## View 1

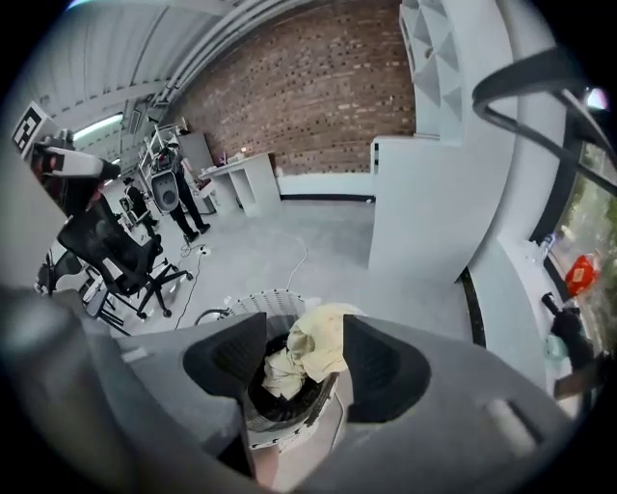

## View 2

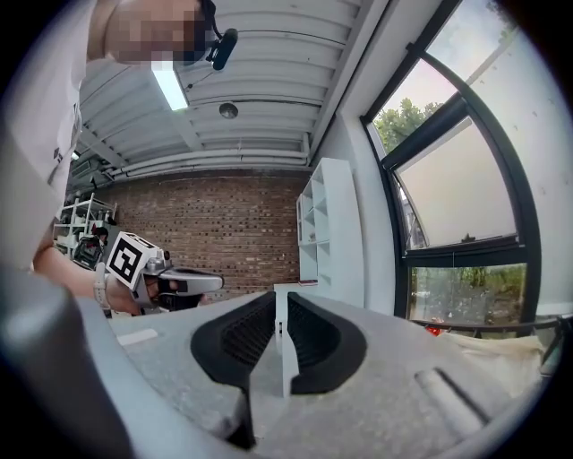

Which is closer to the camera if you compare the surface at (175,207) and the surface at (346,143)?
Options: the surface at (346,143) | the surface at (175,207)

the surface at (346,143)

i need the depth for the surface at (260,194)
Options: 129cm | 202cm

202cm

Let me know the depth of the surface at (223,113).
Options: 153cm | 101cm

101cm

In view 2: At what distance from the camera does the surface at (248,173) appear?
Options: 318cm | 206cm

206cm

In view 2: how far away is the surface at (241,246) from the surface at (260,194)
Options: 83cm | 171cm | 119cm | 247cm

83cm

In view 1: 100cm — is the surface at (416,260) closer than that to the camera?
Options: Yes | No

Yes

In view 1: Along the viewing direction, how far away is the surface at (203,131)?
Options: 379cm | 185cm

185cm

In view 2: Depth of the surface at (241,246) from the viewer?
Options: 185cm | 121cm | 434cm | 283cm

185cm

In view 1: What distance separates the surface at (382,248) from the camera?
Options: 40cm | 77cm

77cm

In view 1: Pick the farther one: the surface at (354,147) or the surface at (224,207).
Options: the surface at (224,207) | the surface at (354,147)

the surface at (224,207)

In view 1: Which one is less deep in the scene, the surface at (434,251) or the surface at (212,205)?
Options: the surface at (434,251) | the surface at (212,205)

the surface at (434,251)

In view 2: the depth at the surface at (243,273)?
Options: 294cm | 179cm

179cm

